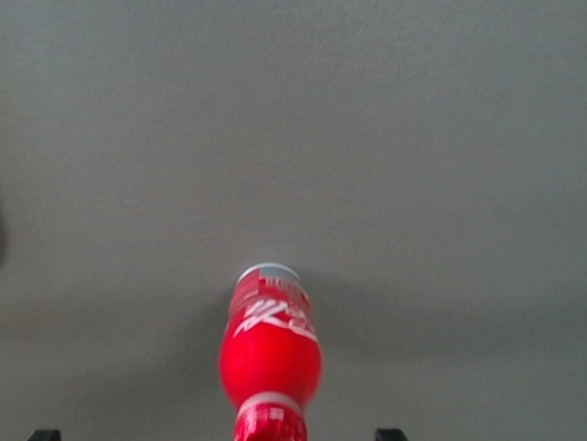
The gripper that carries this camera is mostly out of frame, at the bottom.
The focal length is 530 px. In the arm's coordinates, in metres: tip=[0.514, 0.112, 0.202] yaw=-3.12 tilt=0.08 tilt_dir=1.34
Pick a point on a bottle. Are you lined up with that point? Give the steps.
Bottle: at (269, 364)
Going straight down, the gripper lands at: (232, 310)
Gap right in the picture ≈ 0.018 m
Gap up in the picture ≈ -0.007 m
Picture right, in the arm's axes = (cos(yaw), sin(yaw)) = (cos(-3.12), sin(-3.12)) = (-1.000, -0.022)
Picture up, in the arm's axes = (-sin(yaw), cos(yaw)) = (0.022, -1.000)
Move = gap right * picture right + gap up * picture up = 0.018 * (-1.000, -0.022) + (-0.007) * (0.022, -1.000) = (-0.018, 0.007) m
Goal = tip + move = (0.514, 0.112) + (-0.018, 0.007) = (0.496, 0.119) m
Length of the move = sqrt((-0.018)^2 + 0.007^2) = 0.019 m
Lined up (within 0.02 m)? 0.019 < 0.02, so yes
